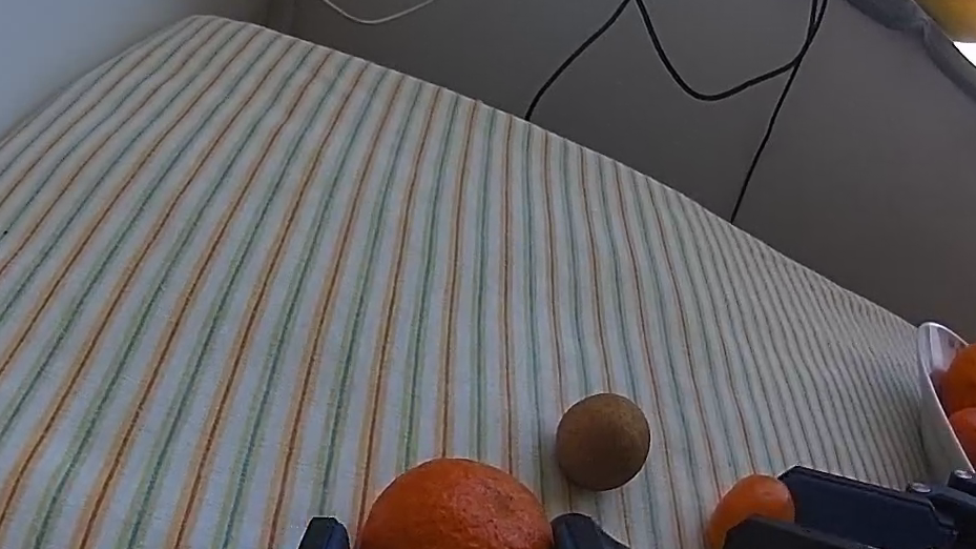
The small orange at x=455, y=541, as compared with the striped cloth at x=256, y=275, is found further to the right in the image.
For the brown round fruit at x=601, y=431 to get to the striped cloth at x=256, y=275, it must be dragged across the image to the left.
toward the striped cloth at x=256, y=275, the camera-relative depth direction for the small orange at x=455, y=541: farther
